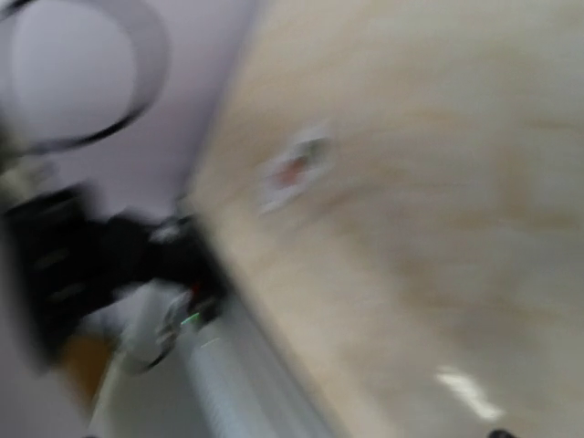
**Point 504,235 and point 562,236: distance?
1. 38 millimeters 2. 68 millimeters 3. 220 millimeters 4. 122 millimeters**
1

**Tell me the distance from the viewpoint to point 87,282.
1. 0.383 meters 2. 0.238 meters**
2

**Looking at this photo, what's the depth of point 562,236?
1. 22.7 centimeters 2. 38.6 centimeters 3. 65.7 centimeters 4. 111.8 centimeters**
1

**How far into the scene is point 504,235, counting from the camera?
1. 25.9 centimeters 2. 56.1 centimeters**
1

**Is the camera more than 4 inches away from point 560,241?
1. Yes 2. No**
1

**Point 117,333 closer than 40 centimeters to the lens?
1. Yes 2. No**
2

